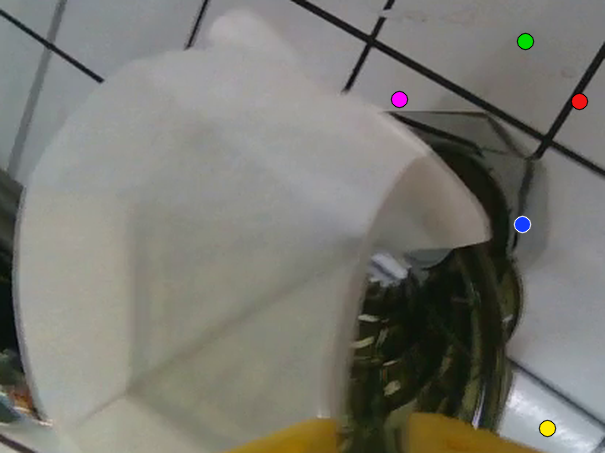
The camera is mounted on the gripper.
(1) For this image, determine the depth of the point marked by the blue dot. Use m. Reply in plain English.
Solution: Seen from the camera, the point marked by the blue dot lies at a depth of 0.266 m.
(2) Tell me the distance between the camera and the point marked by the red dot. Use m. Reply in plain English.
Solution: The distance from the camera to the point marked by the red dot is 0.246 m.
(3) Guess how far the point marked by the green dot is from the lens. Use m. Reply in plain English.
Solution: The camera depth at the point marked by the green dot is 0.254 m.
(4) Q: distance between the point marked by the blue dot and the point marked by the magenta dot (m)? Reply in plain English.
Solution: Measured in 3D, the distance from the point marked by the blue dot to the point marked by the magenta dot is 0.086 m.
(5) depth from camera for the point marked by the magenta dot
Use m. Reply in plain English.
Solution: The estimated depth of the point marked by the magenta dot from the camera is 0.285 m.
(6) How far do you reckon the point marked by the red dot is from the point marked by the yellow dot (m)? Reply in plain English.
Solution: From the point marked by the red dot to the point marked by the yellow dot it is 0.158 m.
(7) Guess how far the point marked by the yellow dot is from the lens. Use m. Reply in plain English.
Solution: The camera's distance to the point marked by the yellow dot comes out to 0.273 m.
